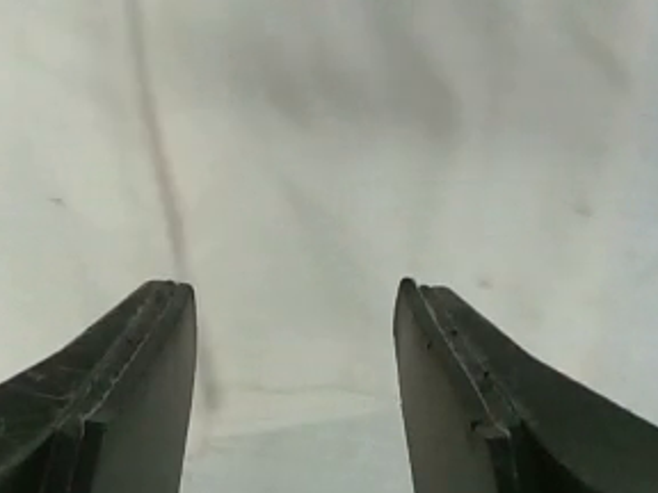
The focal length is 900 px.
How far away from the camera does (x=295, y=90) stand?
22.4cm

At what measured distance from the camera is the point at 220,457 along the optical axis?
28.2 cm

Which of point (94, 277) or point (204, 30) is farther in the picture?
point (94, 277)

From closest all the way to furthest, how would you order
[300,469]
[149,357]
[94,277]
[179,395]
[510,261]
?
1. [149,357]
2. [179,395]
3. [94,277]
4. [510,261]
5. [300,469]

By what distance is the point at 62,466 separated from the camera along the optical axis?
0.077 metres

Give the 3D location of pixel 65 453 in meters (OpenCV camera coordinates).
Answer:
(-0.023, 0.018, 0.079)

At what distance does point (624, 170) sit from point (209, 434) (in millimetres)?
145

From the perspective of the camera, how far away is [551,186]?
252 millimetres

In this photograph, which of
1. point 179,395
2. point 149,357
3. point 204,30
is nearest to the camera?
point 149,357

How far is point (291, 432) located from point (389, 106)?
11.0cm

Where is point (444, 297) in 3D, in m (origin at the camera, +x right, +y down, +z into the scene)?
(0.017, 0.007, 0.133)

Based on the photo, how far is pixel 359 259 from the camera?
0.253 m

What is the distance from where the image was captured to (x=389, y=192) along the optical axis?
24.4 centimetres

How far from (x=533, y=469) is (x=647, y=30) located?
186 millimetres

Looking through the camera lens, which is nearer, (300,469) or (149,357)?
(149,357)

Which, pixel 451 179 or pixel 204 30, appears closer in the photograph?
pixel 204 30

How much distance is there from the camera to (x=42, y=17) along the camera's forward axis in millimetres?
204

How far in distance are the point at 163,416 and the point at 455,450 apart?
0.139 ft

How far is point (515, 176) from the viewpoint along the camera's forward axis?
24.8 cm

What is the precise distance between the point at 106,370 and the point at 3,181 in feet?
0.456

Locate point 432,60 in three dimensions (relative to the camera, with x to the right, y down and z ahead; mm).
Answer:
(26, -47, 226)

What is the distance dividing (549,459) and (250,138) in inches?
6.46

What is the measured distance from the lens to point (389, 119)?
0.764 feet
